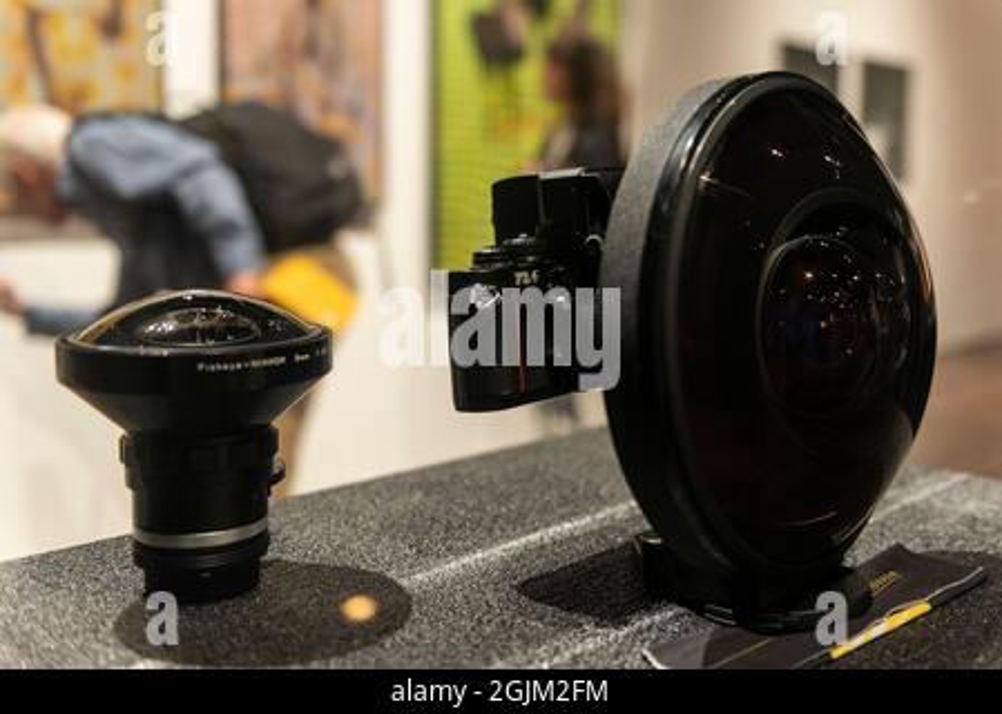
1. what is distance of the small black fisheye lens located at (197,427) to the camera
71.5 centimeters
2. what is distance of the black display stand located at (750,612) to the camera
73.7 centimeters
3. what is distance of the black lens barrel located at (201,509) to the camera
72.8 centimeters
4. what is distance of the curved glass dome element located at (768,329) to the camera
70.7 centimeters
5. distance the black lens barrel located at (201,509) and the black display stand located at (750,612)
25.3 centimeters
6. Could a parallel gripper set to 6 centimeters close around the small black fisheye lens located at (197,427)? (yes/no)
no
